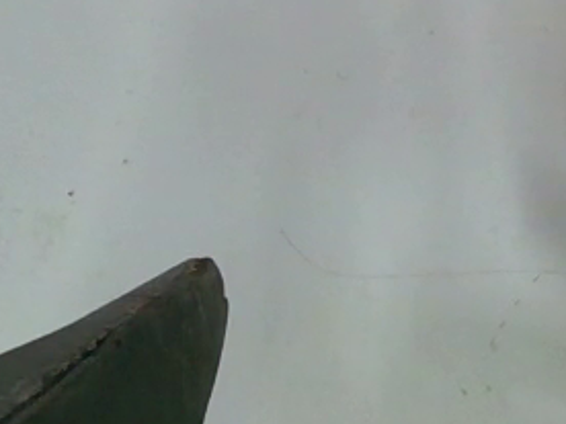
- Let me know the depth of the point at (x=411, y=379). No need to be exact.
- 43cm
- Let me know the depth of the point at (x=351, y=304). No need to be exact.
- 46cm
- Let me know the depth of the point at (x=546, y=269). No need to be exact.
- 46cm
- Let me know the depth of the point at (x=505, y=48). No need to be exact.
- 54cm
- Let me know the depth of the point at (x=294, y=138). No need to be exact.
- 51cm
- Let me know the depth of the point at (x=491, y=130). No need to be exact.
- 51cm
